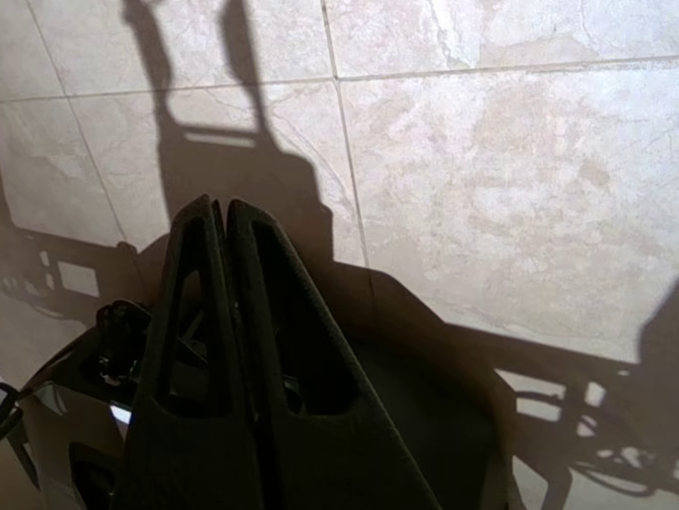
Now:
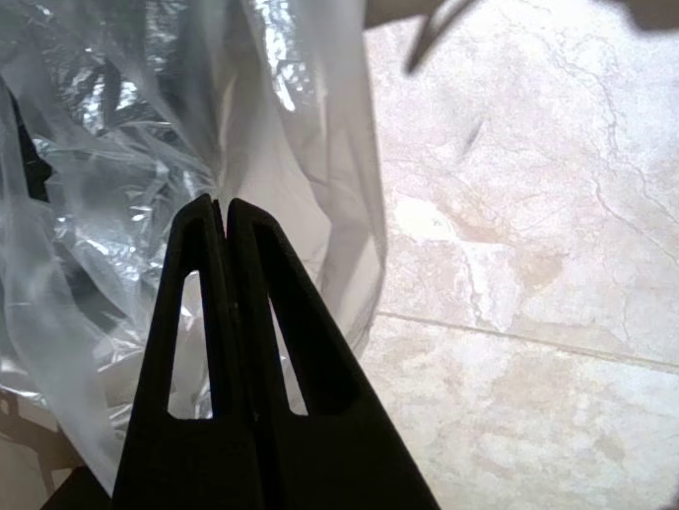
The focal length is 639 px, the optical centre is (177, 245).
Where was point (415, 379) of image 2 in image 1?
[402, 144]
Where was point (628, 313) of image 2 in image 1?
[585, 11]
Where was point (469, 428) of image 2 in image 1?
[461, 187]
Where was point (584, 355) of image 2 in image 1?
[553, 72]
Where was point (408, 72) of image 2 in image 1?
out of view
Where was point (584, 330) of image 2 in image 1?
[548, 43]
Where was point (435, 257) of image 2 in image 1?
[398, 1]
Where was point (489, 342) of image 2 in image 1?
[462, 83]
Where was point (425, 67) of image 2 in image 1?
out of view
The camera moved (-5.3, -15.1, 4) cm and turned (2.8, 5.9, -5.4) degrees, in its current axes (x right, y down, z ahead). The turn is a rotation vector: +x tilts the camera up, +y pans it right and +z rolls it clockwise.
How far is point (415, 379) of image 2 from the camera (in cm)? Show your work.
Same point in image 1: (402, 144)
Lens distortion: small
With the camera's turn undone = (402, 144) rotated by (-2.8, -5.9, 5.4) degrees = (336, 196)
Parallax in y = 196 − 379 = -183 px
Pixels from centre = 196 − 245 = -49 px
Depth = (focal length × move down − pixels from centre × move ahead) / parallax = (639 × (-15.1) − (-49) × 4) / (-183) = (-9648.9 − (-196)) / (-183) = -9452.9 / (-183) = 51.7 cm
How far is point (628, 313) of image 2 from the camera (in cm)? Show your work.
Same point in image 1: (585, 11)
Lens distortion: too large to triangulate
Depth by eye ≈ 40.2 cm
